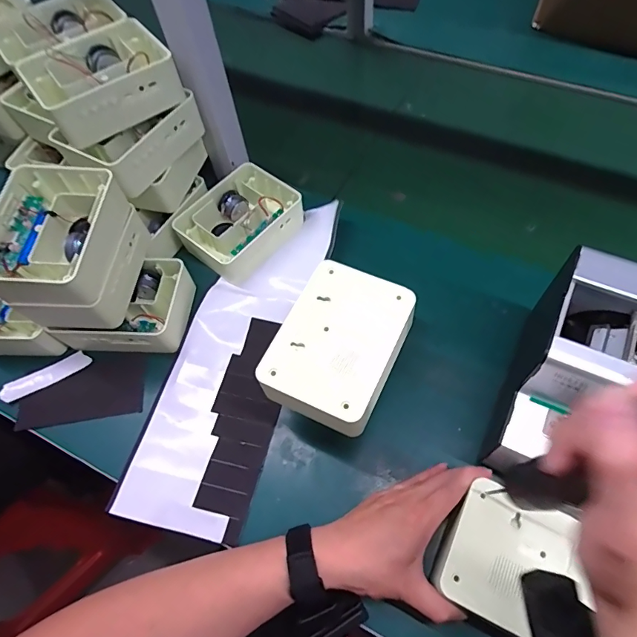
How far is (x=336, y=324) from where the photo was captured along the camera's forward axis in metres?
0.384

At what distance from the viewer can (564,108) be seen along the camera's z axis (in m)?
0.631

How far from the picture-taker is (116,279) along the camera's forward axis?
464 mm

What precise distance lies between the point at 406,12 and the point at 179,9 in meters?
0.563

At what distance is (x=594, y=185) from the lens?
0.609m

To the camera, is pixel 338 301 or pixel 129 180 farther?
pixel 129 180

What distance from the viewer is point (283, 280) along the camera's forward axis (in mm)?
548

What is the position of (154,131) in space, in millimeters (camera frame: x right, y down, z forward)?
(-180, -205, 491)

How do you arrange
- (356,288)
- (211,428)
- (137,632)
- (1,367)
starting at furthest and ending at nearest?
(1,367) → (211,428) → (356,288) → (137,632)

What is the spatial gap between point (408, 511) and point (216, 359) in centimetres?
27.2

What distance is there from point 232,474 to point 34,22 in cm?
55.1

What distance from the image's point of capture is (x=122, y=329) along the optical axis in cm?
48.3

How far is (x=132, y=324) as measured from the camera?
493mm

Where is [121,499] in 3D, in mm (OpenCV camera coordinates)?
(-199, 185, 430)

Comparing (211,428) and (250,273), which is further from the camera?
(250,273)

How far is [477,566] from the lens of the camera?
326 mm

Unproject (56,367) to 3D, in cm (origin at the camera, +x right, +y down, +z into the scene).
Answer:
(-30.6, 6.0, 51.1)

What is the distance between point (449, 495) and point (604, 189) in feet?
1.703

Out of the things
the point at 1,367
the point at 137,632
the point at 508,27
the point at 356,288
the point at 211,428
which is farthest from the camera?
the point at 508,27

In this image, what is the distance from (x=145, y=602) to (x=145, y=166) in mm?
428

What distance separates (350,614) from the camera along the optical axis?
1.091 ft

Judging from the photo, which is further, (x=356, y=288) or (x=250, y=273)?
(x=250, y=273)

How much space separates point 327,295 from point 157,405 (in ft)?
0.762
